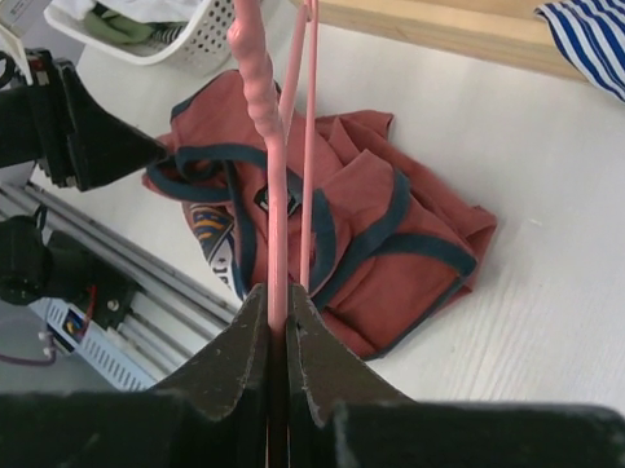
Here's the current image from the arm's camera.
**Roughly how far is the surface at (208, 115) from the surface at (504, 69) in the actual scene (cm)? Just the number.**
26.6

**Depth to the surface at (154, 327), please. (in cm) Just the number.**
57.8

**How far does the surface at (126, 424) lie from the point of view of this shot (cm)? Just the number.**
3.2

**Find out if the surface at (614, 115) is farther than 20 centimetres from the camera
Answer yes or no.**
Yes

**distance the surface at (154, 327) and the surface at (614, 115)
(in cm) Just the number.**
49.2

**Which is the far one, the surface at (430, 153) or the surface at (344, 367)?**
surface at (430, 153)

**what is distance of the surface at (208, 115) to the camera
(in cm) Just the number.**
47.8

